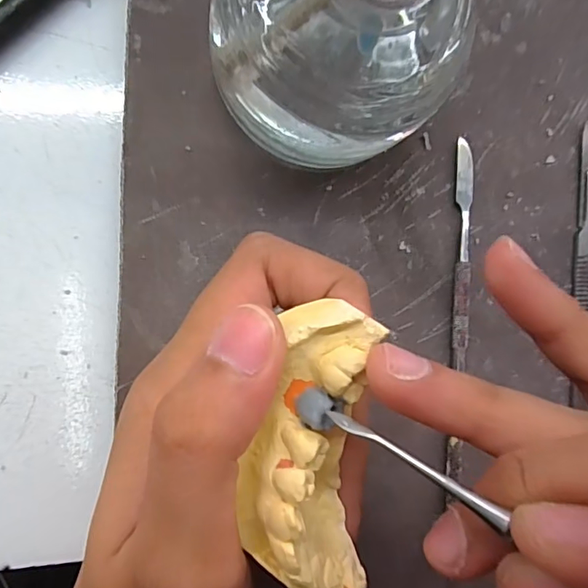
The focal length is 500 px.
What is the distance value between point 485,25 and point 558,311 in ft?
0.451

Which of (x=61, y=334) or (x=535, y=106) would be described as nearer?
(x=61, y=334)

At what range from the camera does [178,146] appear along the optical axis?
16.8 centimetres

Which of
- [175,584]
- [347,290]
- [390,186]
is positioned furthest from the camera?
[390,186]

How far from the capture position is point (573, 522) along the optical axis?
0.247 feet

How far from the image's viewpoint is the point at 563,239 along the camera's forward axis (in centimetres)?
20.3

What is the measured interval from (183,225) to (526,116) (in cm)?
13.6

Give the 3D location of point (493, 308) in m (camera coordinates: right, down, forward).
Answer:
(0.074, 0.006, 0.194)

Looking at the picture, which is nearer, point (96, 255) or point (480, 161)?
point (96, 255)

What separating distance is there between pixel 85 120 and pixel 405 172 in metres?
0.112

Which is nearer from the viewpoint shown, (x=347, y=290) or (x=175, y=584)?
(x=175, y=584)

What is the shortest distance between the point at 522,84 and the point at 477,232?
0.193 feet

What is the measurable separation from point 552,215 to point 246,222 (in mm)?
118

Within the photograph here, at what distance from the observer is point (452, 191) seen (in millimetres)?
192

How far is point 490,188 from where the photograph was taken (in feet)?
0.646

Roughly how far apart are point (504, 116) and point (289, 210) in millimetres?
91

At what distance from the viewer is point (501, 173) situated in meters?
0.198

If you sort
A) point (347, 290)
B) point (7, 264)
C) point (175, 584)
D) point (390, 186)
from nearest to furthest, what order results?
point (175, 584) → point (347, 290) → point (7, 264) → point (390, 186)

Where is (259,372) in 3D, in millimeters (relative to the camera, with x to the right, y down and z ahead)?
(-7, 15, 94)

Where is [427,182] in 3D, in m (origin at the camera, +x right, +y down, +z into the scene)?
(0.048, -0.040, 0.190)

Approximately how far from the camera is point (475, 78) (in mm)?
197

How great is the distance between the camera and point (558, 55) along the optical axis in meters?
0.206

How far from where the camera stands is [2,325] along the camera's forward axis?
0.155 meters
